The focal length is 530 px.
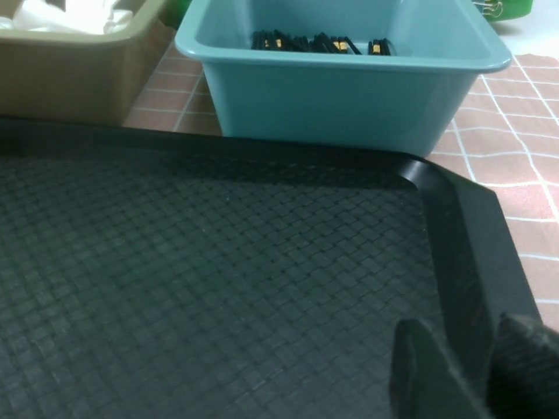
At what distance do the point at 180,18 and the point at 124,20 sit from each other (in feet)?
0.34

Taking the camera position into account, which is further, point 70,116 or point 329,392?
point 70,116

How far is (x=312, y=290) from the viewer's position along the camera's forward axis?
0.30m

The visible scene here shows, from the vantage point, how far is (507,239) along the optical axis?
0.30 meters

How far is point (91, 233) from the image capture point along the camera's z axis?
1.108 ft

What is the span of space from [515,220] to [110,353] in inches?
11.00

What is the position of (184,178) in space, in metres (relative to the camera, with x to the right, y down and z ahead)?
(-0.069, -0.023, 0.387)

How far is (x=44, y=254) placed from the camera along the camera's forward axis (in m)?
0.32

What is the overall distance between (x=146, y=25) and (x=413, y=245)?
9.68 inches

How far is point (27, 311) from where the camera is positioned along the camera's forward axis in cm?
28.6

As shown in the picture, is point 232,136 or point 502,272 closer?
point 502,272

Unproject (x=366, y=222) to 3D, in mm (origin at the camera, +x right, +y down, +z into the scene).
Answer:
(58, 9, 353)

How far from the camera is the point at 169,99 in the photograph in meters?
0.49

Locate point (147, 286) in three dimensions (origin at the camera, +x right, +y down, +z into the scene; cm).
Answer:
(-7.6, 4.5, 30.4)

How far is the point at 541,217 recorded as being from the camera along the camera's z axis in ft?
1.23

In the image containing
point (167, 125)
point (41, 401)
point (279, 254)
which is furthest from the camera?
point (167, 125)

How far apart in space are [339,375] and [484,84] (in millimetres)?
397

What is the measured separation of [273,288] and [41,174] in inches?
7.94

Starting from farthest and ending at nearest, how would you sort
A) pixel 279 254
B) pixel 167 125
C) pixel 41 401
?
1. pixel 167 125
2. pixel 279 254
3. pixel 41 401

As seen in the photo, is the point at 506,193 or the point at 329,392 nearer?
the point at 329,392

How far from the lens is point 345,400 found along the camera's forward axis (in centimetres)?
25.0

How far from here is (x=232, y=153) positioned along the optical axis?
410 millimetres

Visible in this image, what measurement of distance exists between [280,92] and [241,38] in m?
0.23
